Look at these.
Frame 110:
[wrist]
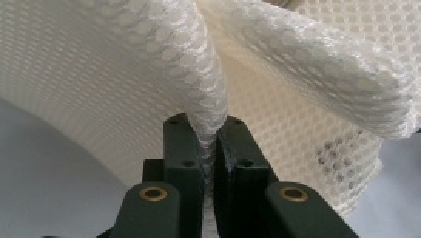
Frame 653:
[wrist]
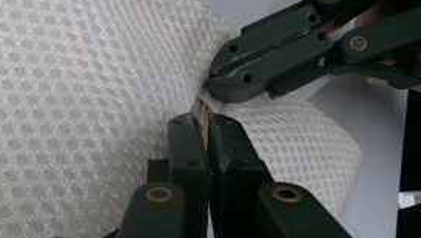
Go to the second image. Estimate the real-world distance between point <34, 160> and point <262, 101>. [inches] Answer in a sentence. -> Point <262, 101> lies at a distance from point <34, 160> of about 3.8 in.
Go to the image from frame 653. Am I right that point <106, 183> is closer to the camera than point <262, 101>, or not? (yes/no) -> Yes.
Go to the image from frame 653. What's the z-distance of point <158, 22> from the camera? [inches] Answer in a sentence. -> In camera coordinates, point <158, 22> has a depth of 5.1 in.
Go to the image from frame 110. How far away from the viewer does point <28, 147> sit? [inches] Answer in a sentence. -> The camera is separated from point <28, 147> by 7.4 in.
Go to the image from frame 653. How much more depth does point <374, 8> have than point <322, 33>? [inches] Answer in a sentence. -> Measured from the camera, point <374, 8> sits behind point <322, 33> by 1.0 in.
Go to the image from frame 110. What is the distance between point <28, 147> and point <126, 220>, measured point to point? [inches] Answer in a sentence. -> The distance separating point <28, 147> and point <126, 220> is roughly 6.1 in.
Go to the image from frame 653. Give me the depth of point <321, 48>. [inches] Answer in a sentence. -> The distance between the lens and point <321, 48> is 4.7 in.
